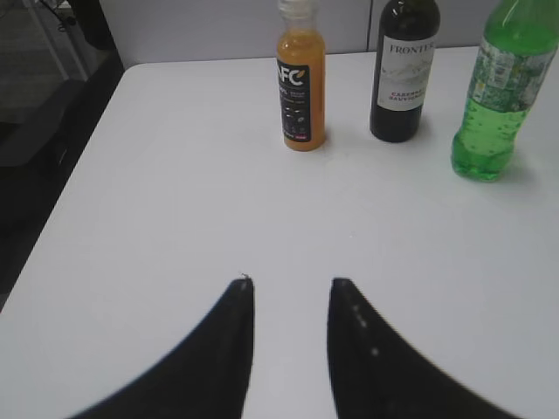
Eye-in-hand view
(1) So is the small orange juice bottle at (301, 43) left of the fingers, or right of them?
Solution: right
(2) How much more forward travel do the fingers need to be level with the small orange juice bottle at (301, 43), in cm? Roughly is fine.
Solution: 36
